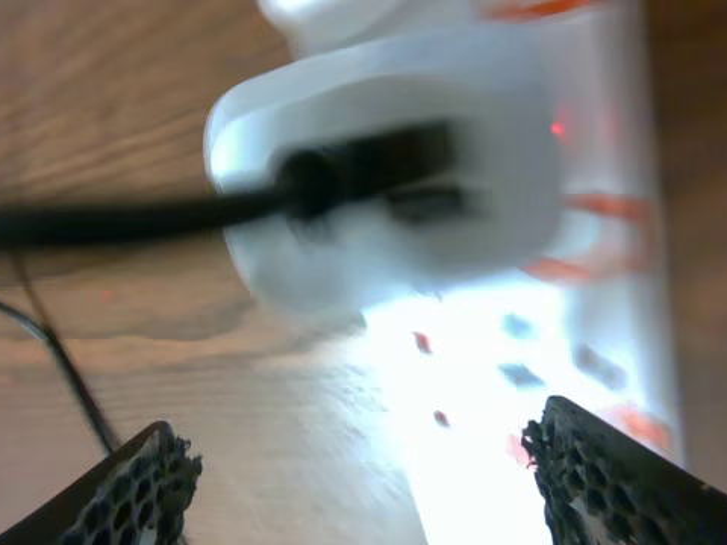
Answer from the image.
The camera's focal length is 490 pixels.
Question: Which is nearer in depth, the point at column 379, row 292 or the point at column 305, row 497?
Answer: Comparing the point at column 379, row 292 and the point at column 305, row 497, the smaller distance from the camera belongs to the point at column 379, row 292.

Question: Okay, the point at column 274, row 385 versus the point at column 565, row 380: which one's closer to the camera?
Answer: Of the point at column 274, row 385 and the point at column 565, row 380, the one in front from the camera's view is the point at column 565, row 380.

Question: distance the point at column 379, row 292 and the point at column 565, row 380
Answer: The estimated distance from the point at column 565, row 380 to the point at column 379, row 292 is 5.8 cm.

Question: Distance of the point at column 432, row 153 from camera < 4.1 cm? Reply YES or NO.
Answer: NO

